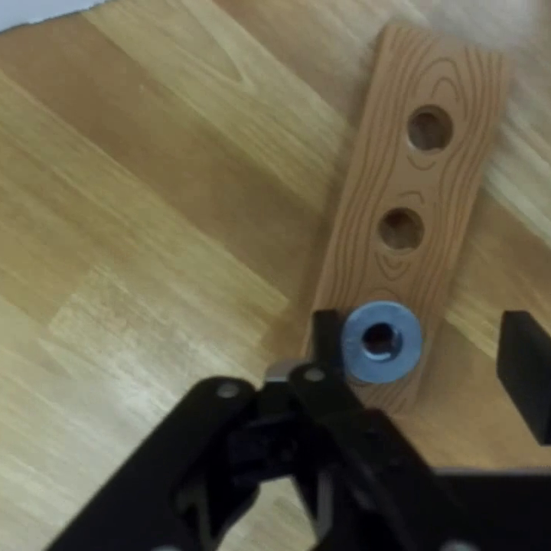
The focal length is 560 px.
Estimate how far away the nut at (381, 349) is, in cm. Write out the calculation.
True size ~ 2.6 cm
Endpoints: (381, 301), (381, 383)
Size in pixels = 383 - 301 = 82 px
Distance from the camera = focal length * true size / size in pixels = 560 * 2.6 / 82 = 17.8 cm
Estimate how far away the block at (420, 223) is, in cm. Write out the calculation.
True size ~ 4.1 cm
Endpoints: (339, 201), (465, 235)
Size in pixels = sqrt((465 - 339)**2 + (235 - 201)**2) = 131 px
Distance from the camera = focal length * true size / size in pixels = 560 * 4.1 / 131 = 17.5 cm
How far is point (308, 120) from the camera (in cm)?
16.8
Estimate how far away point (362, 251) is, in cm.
17.1
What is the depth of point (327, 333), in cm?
14.8
